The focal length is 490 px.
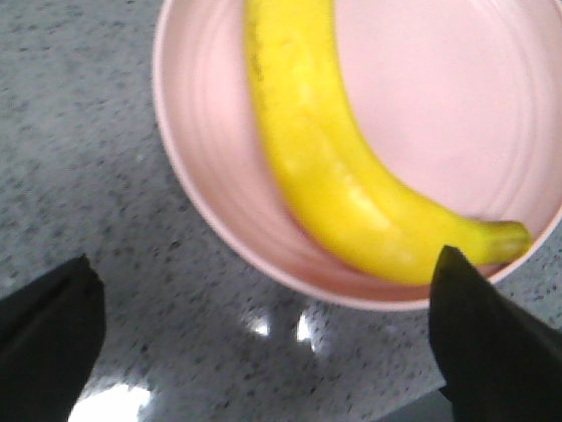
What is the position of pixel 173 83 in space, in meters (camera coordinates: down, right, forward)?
(-0.051, -0.044, 0.198)

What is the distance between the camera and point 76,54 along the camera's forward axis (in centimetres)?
21.7

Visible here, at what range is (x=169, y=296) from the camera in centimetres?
20.6

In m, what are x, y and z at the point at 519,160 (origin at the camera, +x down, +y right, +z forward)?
(-0.024, 0.114, 0.237)

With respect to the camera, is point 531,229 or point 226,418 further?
point 531,229

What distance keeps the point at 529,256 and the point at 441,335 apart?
0.138m

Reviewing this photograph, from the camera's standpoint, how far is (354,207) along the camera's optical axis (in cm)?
18.4

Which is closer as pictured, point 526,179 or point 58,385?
point 58,385

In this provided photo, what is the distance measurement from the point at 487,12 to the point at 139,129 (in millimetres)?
179

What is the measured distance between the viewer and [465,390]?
0.296 feet

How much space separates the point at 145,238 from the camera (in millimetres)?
208

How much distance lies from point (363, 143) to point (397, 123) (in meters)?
0.051

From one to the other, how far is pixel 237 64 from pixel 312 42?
4.6cm

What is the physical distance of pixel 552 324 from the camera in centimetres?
22.9

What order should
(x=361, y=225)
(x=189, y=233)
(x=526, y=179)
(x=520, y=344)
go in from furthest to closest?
(x=526, y=179) > (x=189, y=233) > (x=361, y=225) > (x=520, y=344)

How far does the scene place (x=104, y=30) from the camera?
0.221 meters

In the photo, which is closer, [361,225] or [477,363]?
[477,363]

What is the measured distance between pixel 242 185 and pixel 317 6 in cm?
7.8

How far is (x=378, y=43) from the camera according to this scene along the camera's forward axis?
0.776 feet

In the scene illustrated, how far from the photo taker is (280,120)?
7.27 inches

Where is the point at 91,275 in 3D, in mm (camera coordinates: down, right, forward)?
(12, -36, 95)

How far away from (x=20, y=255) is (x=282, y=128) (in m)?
0.117

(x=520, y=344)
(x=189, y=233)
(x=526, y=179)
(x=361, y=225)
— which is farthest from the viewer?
(x=526, y=179)
